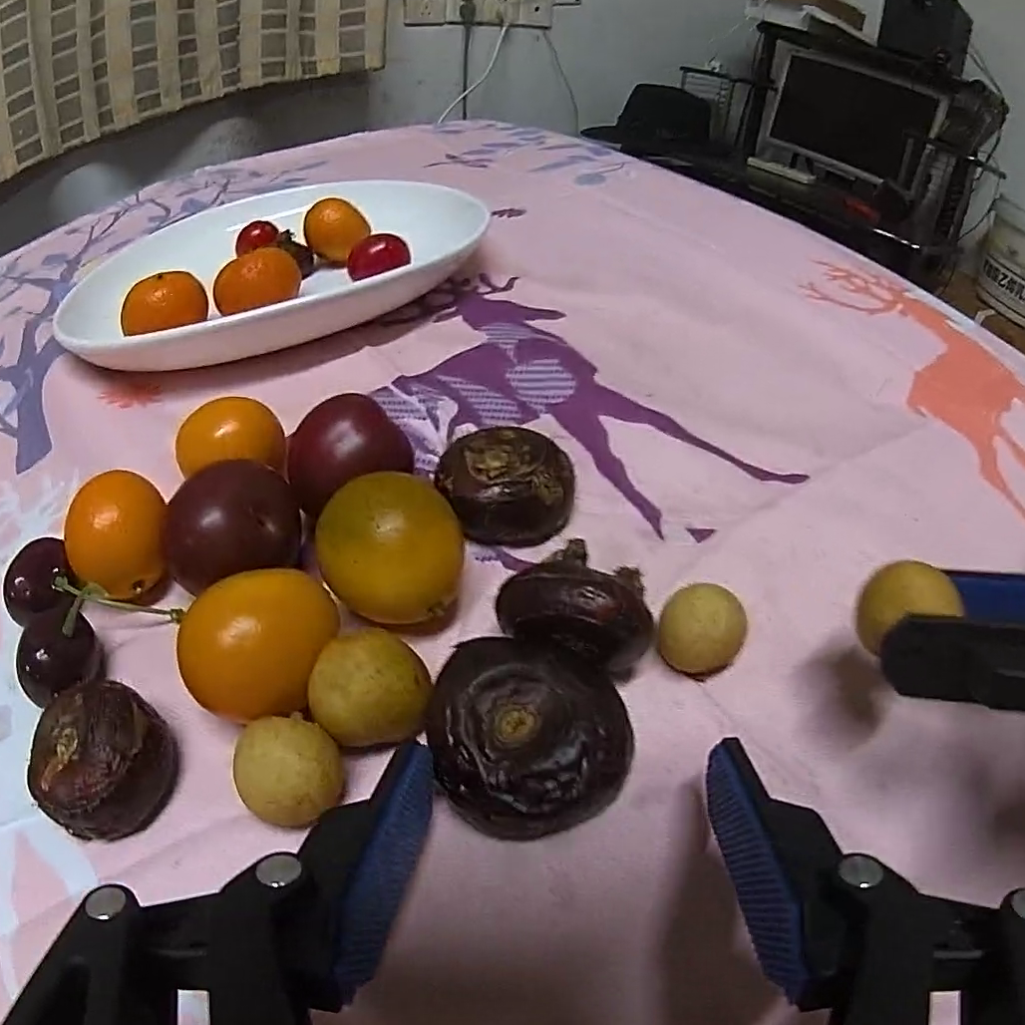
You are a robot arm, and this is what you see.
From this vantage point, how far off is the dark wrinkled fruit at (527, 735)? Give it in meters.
0.122 m
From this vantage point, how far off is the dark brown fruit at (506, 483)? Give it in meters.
0.170 m
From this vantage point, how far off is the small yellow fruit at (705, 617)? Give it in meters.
0.147 m
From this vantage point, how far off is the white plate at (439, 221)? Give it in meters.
0.321 m
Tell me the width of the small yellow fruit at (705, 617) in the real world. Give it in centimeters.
2.3 cm
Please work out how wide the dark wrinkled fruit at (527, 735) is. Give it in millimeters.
44 mm
